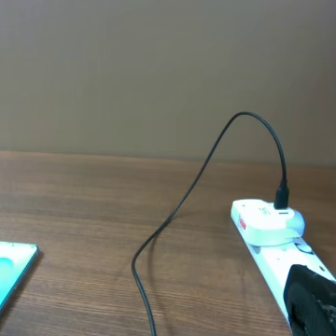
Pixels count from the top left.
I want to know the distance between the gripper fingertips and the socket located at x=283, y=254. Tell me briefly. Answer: Around 29.6 cm, I'd say.
